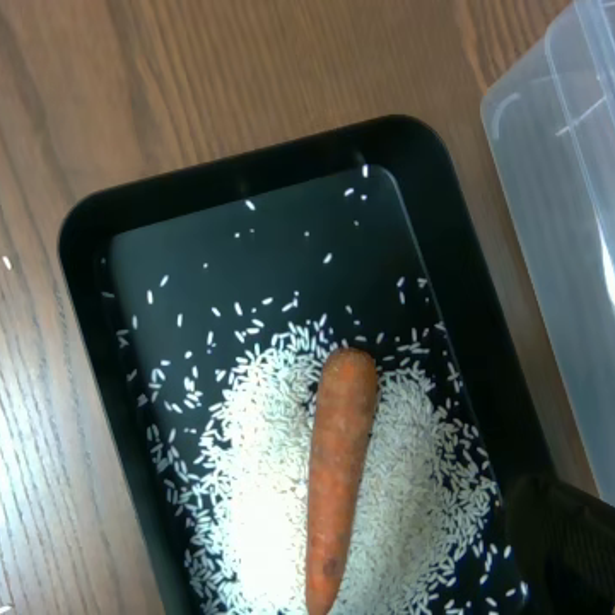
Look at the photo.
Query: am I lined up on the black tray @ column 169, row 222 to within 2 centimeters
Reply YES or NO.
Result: NO.
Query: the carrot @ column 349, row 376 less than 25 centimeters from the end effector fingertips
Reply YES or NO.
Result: YES.
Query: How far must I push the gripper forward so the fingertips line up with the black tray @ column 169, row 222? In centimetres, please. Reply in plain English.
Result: Moving straight along its axis, the tool tip reaches the level of the black tray @ column 169, row 222 after 20.0 centimeters.
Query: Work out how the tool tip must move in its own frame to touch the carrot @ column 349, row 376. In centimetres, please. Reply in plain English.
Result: In the end effector's own frame, reaching the carrot @ column 349, row 376 takes a move of 4.9 centimeters to the right, 7.1 centimeters down and 14.9 centimeters forward.
